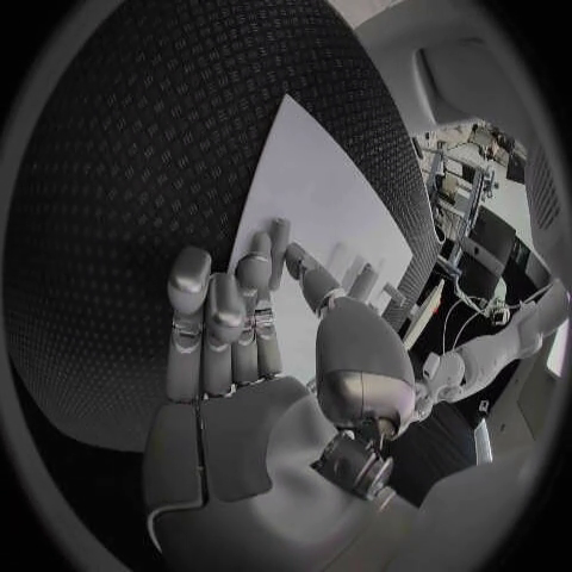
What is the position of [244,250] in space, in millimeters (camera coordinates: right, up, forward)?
(-30, 22, 126)

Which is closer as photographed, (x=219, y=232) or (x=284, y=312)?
(x=219, y=232)

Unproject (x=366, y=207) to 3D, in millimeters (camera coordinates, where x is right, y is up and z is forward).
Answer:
(100, 73, 164)

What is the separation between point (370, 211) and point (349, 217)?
0.04 metres

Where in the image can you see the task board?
(311, 179)

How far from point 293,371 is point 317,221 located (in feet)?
0.67

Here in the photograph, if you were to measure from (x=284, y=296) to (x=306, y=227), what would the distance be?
6.2 cm

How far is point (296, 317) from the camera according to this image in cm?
19.4

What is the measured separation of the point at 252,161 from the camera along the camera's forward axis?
103mm

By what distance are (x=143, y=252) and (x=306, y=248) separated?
14.3cm

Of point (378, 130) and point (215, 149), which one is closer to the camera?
point (215, 149)

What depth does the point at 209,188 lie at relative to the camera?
3.90 inches

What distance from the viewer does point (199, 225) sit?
4.23 inches

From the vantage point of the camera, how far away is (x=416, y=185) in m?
0.20

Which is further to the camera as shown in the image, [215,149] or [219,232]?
[219,232]

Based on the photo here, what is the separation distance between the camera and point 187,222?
102mm

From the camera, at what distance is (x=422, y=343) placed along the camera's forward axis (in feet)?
6.04

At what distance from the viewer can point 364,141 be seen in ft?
0.42
